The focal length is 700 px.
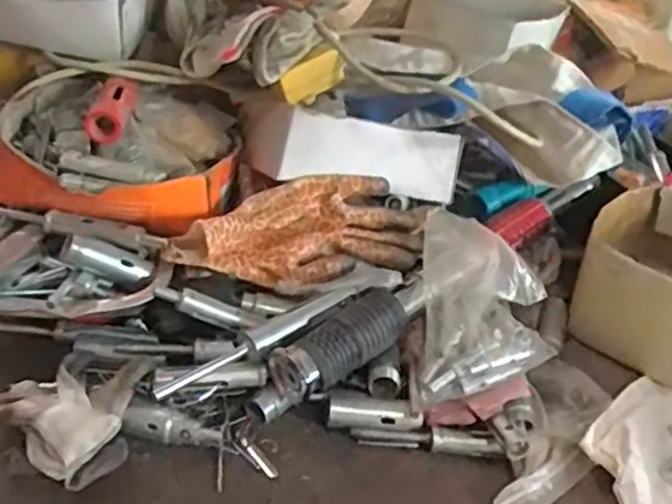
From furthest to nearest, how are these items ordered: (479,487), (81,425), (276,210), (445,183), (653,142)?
(653,142) → (445,183) → (276,210) → (479,487) → (81,425)

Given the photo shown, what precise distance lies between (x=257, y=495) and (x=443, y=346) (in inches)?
6.71

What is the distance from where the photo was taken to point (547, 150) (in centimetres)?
61.1

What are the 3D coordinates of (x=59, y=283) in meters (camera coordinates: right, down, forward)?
(-0.208, 0.024, 0.514)

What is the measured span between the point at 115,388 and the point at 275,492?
126 mm

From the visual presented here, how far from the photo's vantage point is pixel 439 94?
570 mm

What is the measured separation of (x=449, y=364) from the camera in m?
0.519

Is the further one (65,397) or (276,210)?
(276,210)

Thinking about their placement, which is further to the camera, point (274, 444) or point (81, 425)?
point (274, 444)

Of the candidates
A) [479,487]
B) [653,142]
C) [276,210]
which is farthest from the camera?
[653,142]

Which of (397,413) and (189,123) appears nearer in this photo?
(397,413)

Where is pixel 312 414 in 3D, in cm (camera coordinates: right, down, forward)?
(-1.8, 12.3, 53.1)

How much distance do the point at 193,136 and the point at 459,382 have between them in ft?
0.972

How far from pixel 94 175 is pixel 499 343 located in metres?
0.327

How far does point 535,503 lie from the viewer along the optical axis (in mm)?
488

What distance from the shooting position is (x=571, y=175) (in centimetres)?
61.4

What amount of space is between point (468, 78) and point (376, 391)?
0.284 meters

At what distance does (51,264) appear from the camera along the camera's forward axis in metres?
0.526

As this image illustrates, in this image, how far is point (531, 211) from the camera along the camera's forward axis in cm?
63.8

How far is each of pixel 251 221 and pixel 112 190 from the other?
0.351 ft

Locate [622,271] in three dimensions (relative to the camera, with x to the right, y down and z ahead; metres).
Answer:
(0.232, 0.016, 0.582)

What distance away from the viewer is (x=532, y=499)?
1.602 feet

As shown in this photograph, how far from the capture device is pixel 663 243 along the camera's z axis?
70.4cm
